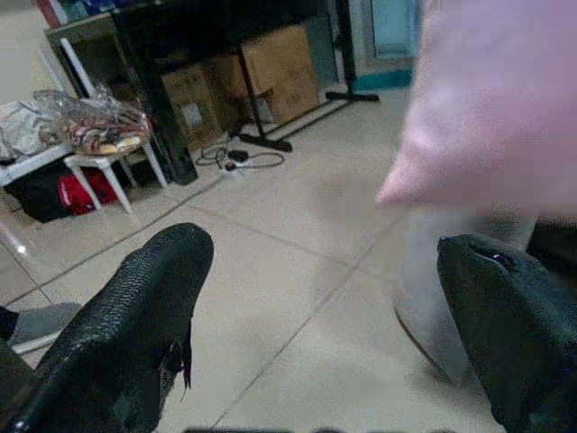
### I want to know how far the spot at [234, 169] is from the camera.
154.7 cm.

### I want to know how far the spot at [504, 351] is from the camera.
7.3 cm.

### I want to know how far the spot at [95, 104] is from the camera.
127.4 cm.

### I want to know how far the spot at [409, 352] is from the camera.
74.6 cm.

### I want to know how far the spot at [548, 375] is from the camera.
6.2 cm.

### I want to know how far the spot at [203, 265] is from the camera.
8.8 cm.

